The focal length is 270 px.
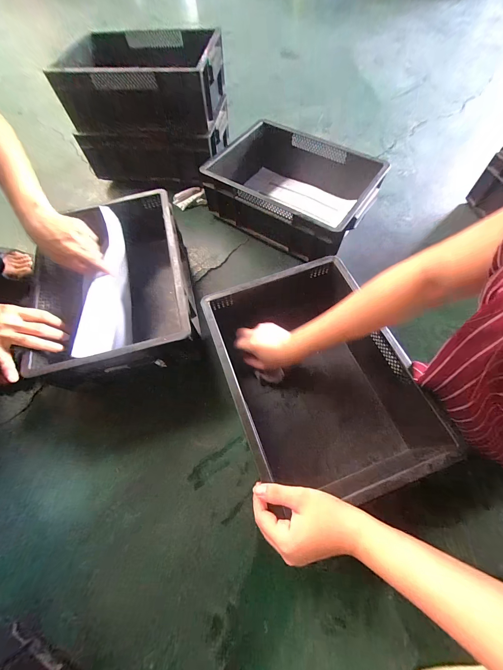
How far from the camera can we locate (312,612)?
1.114ft

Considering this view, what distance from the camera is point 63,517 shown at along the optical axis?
1.331 ft

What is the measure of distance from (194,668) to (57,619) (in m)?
0.187

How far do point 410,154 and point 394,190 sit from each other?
7.81 inches

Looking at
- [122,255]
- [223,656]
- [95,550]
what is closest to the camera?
[223,656]

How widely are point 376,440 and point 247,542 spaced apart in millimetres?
244

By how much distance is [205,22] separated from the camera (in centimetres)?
137.3

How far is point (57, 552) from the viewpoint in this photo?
38.5 centimetres

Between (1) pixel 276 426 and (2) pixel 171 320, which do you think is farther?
(2) pixel 171 320

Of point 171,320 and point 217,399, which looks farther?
point 171,320

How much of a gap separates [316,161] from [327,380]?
51.8 cm

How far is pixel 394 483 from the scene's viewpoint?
0.992ft

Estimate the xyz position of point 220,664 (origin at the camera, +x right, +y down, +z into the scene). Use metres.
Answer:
(-0.037, 0.400, 0.324)

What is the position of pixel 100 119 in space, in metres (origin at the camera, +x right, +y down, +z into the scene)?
(-0.331, -0.472, 0.585)

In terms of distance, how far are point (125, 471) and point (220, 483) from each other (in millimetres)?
157

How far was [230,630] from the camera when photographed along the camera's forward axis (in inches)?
13.25

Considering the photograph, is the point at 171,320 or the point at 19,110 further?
the point at 19,110

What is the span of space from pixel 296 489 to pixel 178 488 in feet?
0.711

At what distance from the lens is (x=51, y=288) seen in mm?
461

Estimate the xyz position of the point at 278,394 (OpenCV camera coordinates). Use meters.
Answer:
(0.047, 0.103, 0.463)

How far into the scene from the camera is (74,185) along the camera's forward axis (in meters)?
0.778

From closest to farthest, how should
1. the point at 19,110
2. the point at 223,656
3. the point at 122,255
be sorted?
1. the point at 223,656
2. the point at 122,255
3. the point at 19,110

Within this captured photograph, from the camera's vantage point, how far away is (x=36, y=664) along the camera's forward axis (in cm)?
32.0
